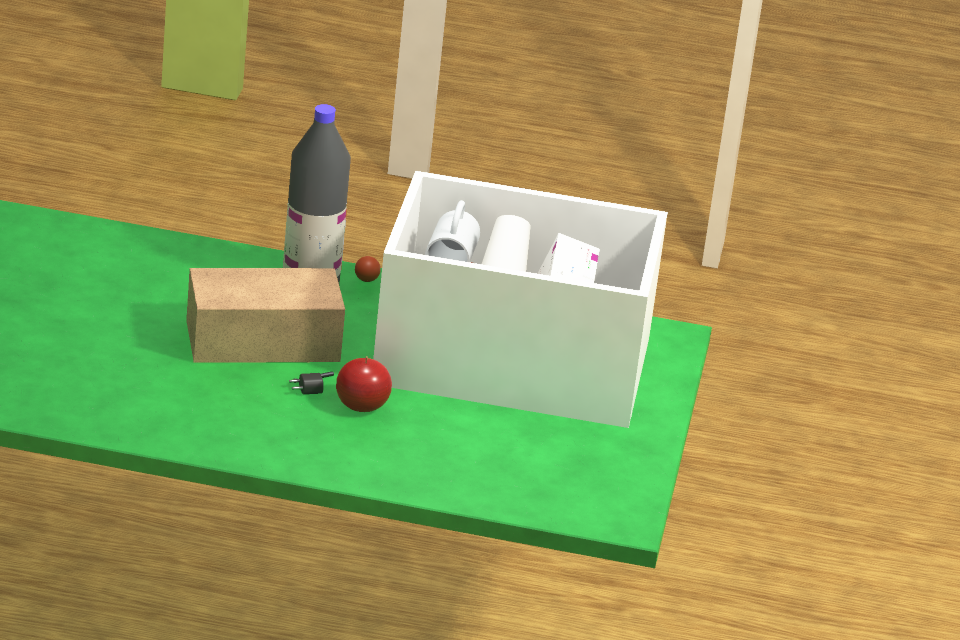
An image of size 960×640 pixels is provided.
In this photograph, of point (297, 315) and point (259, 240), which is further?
point (259, 240)

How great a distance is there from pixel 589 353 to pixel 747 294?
1722 millimetres

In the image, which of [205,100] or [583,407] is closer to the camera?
[583,407]

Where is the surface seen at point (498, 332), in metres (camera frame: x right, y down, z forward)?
(0.026, 0.018, 4.604)

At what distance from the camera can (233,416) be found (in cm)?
456.9

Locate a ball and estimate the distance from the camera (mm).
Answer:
(367, 269), 4909 mm

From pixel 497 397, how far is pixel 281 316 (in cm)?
33.4

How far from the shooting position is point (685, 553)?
5.49m

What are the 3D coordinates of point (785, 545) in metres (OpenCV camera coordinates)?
(0.526, 0.388, 5.536)

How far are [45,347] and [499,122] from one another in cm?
227.7

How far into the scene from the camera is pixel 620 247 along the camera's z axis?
4786 mm

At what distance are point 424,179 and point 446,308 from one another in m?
0.27

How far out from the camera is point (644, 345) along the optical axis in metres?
4.73

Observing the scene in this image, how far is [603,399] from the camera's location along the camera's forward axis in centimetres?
463.1

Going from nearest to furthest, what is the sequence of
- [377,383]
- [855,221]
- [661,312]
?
[377,383], [661,312], [855,221]

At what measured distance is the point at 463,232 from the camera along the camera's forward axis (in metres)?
4.70

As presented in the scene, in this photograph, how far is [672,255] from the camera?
6382mm

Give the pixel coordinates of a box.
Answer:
(265,315)

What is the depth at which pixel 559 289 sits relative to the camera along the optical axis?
179.27 inches
